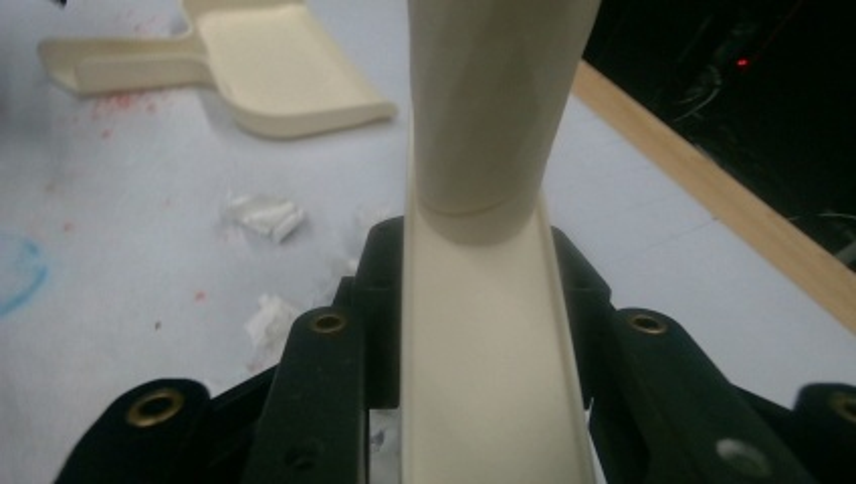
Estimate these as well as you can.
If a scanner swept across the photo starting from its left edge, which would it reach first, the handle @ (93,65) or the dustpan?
The handle
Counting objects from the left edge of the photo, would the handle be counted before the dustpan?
Yes
